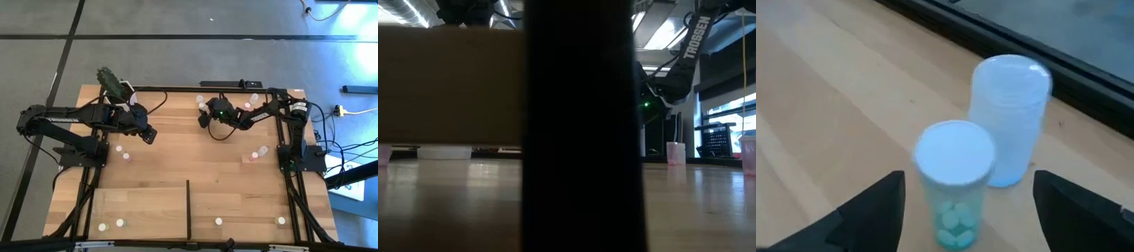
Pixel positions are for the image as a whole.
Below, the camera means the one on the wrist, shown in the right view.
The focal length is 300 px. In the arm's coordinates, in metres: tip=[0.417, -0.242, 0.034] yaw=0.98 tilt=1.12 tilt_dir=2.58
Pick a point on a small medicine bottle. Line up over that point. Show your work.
Small medicine bottle: at (953, 189)
Spot straight below the gripper: (976, 181)
Offset right in the image ~ -0.008 m
Offset up in the image ~ -0.011 m
Image right, in the arm's axes = (cos(yaw), sin(yaw)) = (cos(0.98), sin(0.98)) = (0.557, 0.830)
Image up, in the arm's axes = (-sin(yaw), cos(yaw)) = (-0.830, 0.557)
Move = offset right * image right + offset up * image up = -0.008 * (0.557, 0.830) + (-0.011) * (-0.830, 0.557) = (0.005, -0.013) m
Target = tip + move = (0.417, -0.242) + (0.005, -0.013) = (0.422, -0.255) m
Distance to move = sqrt(0.005**2 + (-0.013)**2) = 0.014 m
Already lined up (within 0.02 m)? 0.014 < 0.02, so yes
